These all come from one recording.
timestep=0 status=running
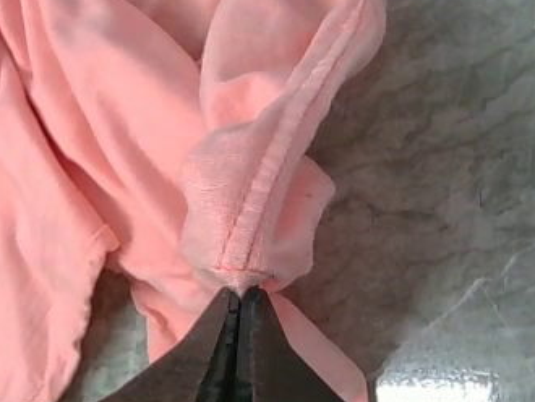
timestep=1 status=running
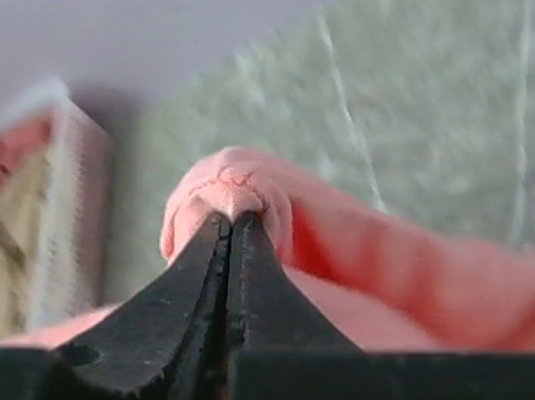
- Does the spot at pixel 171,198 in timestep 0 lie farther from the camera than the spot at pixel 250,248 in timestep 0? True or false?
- True
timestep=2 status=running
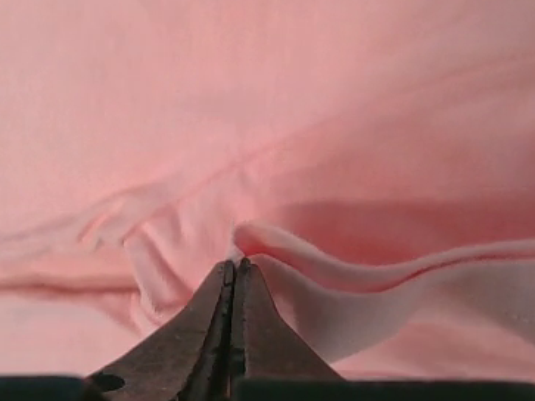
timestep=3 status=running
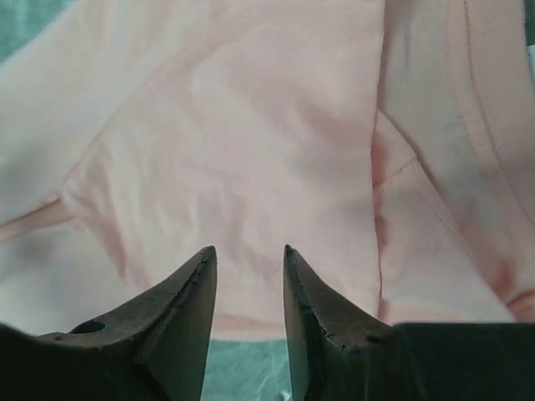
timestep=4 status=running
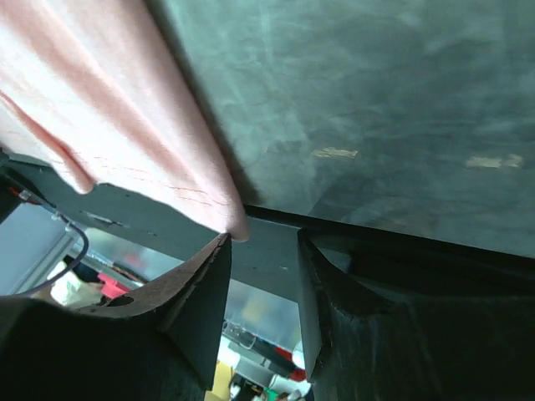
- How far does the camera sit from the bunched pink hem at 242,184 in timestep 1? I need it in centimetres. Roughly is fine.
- 15 cm
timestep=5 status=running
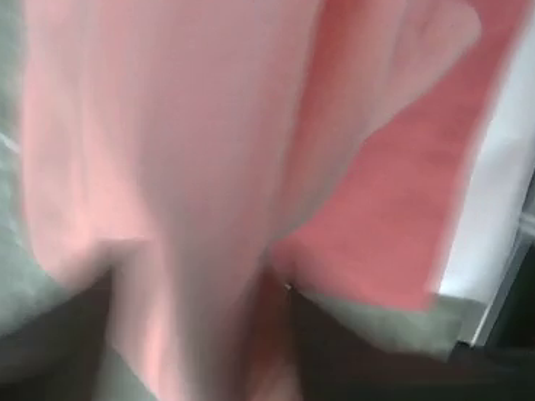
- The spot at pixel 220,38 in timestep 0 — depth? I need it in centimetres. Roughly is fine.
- 22 cm
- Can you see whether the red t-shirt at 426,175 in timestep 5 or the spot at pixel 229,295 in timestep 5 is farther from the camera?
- The red t-shirt at 426,175 in timestep 5
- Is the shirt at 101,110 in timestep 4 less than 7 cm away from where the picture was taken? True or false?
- False
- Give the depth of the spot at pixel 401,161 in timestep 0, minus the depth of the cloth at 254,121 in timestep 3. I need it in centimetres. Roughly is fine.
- 4 cm
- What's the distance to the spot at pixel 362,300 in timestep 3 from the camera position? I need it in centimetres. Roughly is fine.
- 21 cm
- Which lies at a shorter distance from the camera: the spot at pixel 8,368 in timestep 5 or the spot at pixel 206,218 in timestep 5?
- The spot at pixel 8,368 in timestep 5
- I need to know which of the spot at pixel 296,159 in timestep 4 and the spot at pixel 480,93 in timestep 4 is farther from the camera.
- The spot at pixel 296,159 in timestep 4
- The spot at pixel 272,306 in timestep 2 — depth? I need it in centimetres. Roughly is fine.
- 11 cm
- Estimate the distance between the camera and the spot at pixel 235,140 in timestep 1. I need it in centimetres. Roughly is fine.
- 77 cm
